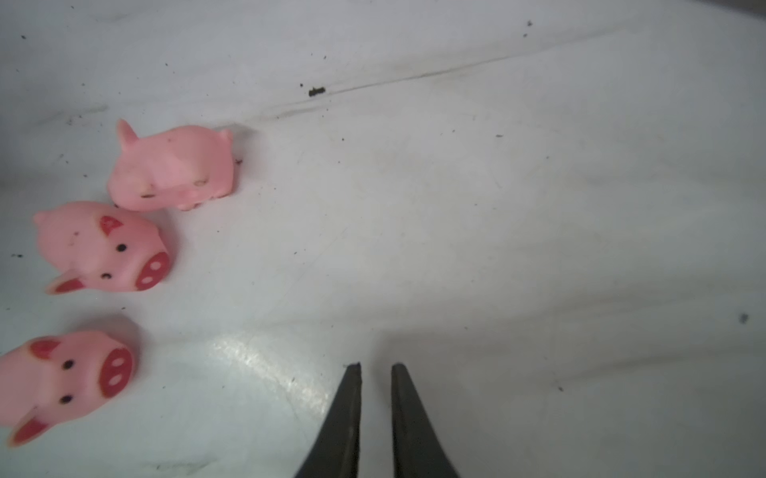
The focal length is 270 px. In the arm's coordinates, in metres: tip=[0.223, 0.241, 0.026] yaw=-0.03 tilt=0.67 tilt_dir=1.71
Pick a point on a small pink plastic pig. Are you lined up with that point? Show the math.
Small pink plastic pig: pixel (105, 249)
Where the gripper would land if it went straight down: (374, 365)
Error right in the picture ≈ -0.102 m
Error up in the picture ≈ 0.042 m
Picture right, in the arm's axes = (cos(yaw), sin(yaw)) = (cos(-0.03), sin(-0.03)) = (1.000, -0.030)
Picture up, in the arm's axes = (-sin(yaw), cos(yaw)) = (0.030, 1.000)
Move = error right × picture right + error up × picture up = -0.102 × (1.000, -0.030) + 0.042 × (0.030, 1.000) = (-0.101, 0.045) m
Goal = tip + move = (0.223, 0.241) + (-0.101, 0.045) = (0.122, 0.286) m
Distance to move = √((-0.101)² + 0.045²) = 0.111 m
Lined up (within 0.02 m)? 0.111 ≥ 0.02, so no
